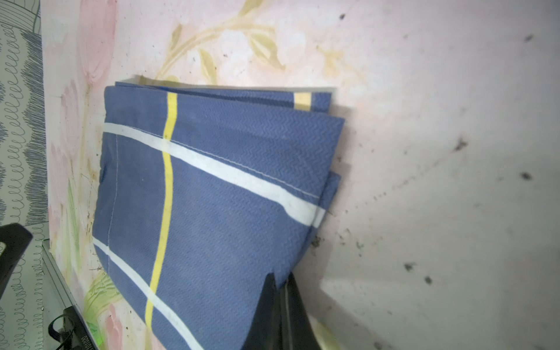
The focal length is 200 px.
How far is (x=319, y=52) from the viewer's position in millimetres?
86

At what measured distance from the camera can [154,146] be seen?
0.15 metres

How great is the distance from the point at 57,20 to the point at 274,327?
1.526 feet

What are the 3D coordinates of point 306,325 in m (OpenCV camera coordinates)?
(0.010, 0.048, 0.065)

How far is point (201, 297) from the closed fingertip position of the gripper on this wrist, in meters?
0.06

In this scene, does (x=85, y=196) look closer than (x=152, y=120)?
No

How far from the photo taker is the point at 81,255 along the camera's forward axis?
282 mm

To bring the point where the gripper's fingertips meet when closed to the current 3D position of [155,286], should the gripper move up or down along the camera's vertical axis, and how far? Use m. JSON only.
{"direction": "down", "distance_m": 0.032}

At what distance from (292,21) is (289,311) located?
0.12m

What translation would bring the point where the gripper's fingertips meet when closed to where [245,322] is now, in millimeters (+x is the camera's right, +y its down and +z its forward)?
(-18, 25, 10)

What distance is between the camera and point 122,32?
0.18 metres

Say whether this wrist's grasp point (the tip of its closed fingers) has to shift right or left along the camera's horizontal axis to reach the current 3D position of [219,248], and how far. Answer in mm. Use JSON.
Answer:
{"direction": "left", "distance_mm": 34}

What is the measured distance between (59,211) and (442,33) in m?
0.52

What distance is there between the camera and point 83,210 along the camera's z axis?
0.879 ft

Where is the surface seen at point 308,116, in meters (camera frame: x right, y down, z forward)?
(0.013, -0.022, 0.084)

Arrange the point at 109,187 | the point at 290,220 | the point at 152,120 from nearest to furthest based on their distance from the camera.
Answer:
the point at 290,220 < the point at 152,120 < the point at 109,187

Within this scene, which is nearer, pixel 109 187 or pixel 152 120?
pixel 152 120

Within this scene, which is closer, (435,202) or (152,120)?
(435,202)

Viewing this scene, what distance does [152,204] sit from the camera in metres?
0.15

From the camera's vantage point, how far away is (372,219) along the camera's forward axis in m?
0.08

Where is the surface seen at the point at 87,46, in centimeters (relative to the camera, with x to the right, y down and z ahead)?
(-22.2, -13.7, 22.9)

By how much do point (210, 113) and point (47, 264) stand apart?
543 mm

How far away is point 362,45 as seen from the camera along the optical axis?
7.7 cm

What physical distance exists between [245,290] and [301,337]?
51 millimetres

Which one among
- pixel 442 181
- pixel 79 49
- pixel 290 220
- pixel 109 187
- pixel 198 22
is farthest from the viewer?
pixel 79 49

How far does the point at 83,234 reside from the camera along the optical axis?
0.27 metres

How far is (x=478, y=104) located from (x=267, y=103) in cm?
7.8
